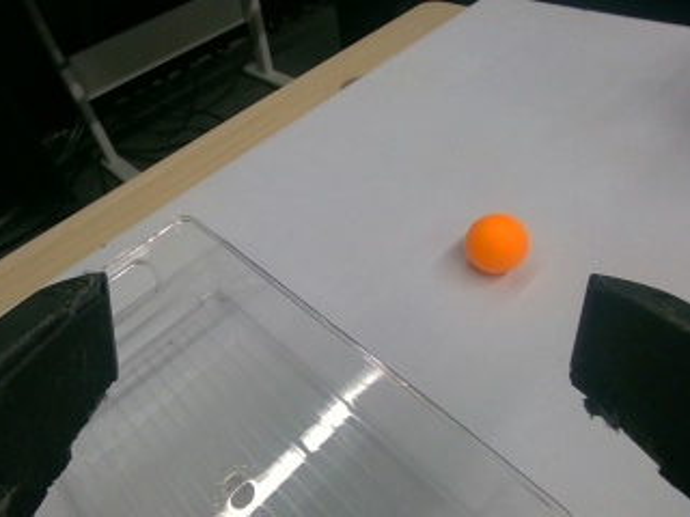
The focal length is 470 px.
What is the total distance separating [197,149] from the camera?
0.528 meters

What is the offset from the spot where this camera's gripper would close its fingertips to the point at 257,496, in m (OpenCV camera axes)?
(-0.047, 0.124, 0.139)

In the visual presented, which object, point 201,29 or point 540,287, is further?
point 201,29

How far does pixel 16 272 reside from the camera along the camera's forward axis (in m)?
0.423

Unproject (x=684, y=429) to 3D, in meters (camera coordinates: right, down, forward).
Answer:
(0.049, 0.025, 0.072)

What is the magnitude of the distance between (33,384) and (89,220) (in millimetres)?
467

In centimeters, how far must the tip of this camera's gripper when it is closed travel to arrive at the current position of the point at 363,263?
24.6

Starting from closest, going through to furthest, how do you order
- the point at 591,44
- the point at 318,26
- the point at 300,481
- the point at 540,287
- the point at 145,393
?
the point at 300,481, the point at 145,393, the point at 540,287, the point at 591,44, the point at 318,26

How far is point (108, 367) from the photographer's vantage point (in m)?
0.078

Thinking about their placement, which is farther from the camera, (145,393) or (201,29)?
(201,29)

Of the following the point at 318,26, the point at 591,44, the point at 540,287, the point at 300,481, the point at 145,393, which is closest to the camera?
the point at 300,481

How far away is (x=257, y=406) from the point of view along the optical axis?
0.288 m

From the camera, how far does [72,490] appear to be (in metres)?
0.261

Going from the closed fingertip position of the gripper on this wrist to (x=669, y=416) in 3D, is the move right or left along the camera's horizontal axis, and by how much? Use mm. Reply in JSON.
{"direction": "right", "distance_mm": 49}

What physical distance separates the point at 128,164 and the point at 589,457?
1769mm

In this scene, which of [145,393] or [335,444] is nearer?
[335,444]

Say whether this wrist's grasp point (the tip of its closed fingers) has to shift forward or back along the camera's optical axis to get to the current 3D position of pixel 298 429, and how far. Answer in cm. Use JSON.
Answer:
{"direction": "forward", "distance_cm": 16.2}

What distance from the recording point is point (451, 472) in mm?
255

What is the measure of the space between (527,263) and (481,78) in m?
0.265

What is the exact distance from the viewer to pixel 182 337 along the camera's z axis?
1.079ft

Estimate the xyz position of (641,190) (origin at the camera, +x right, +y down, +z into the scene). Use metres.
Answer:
(0.229, -0.053, 0.385)

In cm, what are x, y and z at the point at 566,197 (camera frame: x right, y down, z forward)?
(17.4, -4.9, 38.8)

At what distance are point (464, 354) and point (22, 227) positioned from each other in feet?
5.435

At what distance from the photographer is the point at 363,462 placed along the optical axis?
0.261 metres

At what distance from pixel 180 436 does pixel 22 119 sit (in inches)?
50.51

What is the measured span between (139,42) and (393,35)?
1441 mm

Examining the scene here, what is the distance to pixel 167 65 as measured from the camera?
2158 millimetres
